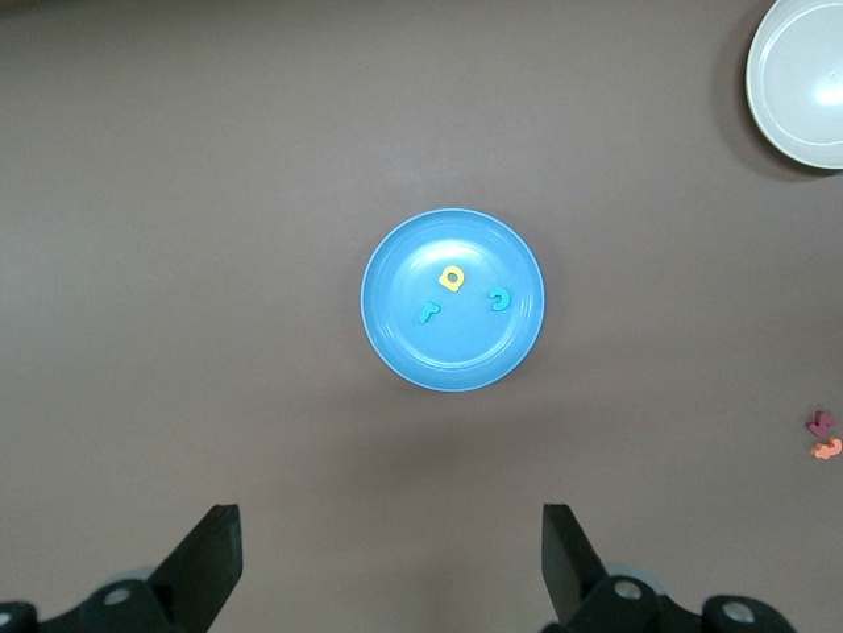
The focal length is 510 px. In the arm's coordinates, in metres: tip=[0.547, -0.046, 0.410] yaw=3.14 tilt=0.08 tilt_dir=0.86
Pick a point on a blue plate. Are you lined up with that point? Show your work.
Blue plate: pixel (452, 293)
Spot straight below the gripper: (435, 323)
Offset right in the picture ≈ 0.019 m
Offset up in the picture ≈ 0.033 m
Picture right, in the arm's axes = (cos(yaw), sin(yaw)) = (cos(3.14), sin(3.14)) = (-1.000, 0.002)
Picture up, in the arm's axes = (-sin(yaw), cos(yaw)) = (-0.002, -1.000)
Move = offset right × picture right + offset up × picture up = 0.019 × (-1.000, 0.002) + 0.033 × (-0.002, -1.000) = (-0.019, -0.033) m
Target = tip + move = (0.547, -0.046) + (-0.019, -0.033) = (0.528, -0.079) m
Distance to move = √((-0.019)² + (-0.033)²) = 0.038 m
Lined up (within 0.02 m)? 0.038 ≥ 0.02, so no
